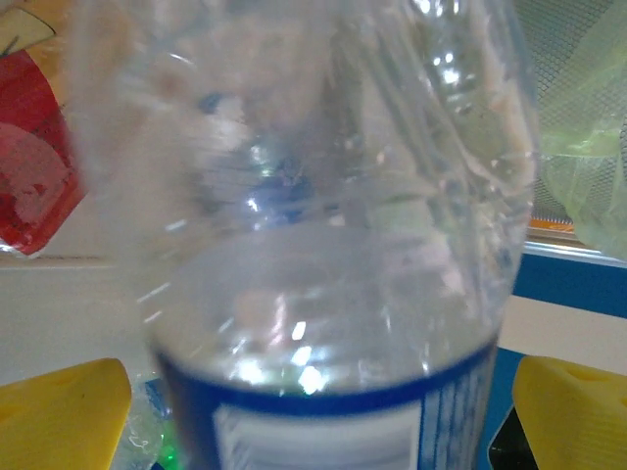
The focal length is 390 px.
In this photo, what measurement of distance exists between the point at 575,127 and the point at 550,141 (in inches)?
0.66

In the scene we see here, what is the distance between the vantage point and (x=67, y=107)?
129 mm

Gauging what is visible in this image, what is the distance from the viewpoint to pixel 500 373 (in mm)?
707

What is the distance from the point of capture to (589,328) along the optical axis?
0.689 meters

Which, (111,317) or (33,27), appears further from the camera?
(111,317)

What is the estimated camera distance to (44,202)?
128 millimetres

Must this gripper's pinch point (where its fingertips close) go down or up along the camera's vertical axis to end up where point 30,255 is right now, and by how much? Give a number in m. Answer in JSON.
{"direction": "up", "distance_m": 0.028}

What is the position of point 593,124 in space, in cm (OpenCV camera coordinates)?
(17.6, -6.9, 24.1)

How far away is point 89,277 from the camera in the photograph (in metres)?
0.154

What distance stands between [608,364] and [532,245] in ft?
0.809

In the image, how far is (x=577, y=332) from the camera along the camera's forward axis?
0.693 m

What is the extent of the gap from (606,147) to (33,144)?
11.98 inches

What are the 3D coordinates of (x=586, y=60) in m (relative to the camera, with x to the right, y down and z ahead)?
(0.171, -0.110, 0.240)

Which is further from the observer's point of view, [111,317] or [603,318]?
[603,318]

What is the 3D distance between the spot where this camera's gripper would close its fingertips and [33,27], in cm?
14.4

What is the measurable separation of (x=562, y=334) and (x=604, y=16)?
629 millimetres

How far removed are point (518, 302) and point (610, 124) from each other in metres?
0.598

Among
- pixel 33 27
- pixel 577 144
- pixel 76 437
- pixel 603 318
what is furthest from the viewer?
pixel 603 318

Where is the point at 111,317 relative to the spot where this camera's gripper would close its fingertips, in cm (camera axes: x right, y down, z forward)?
(-8.5, -0.1, 6.3)

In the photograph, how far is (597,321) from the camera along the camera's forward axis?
2.264 feet

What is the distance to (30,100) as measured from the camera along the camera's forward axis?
120 mm

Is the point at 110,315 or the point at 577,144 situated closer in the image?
the point at 110,315

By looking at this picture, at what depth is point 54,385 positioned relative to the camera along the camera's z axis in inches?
3.07

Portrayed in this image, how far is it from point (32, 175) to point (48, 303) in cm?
4.6

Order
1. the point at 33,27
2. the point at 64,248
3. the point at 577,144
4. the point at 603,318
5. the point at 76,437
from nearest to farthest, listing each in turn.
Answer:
the point at 76,437, the point at 33,27, the point at 64,248, the point at 577,144, the point at 603,318

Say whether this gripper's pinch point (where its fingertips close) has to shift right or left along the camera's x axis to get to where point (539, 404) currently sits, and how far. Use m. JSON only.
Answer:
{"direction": "right", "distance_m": 0.047}

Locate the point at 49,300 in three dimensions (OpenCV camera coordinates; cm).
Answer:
(-9.5, 2.4, 13.7)
